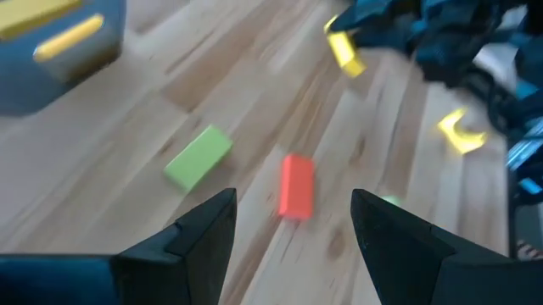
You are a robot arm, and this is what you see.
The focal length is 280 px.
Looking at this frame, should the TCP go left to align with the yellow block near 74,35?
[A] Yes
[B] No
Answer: A
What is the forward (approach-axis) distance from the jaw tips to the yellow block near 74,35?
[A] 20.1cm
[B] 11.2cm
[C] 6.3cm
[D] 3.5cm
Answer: B
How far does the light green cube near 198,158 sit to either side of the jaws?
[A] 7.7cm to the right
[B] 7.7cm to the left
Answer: B
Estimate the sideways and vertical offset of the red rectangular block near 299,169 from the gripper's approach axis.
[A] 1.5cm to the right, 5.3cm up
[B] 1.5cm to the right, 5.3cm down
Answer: B
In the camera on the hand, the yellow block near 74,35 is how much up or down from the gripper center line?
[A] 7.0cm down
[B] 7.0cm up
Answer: B
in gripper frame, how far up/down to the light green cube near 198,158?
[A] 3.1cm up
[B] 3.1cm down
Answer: B
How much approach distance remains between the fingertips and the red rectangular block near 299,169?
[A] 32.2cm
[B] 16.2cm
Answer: B
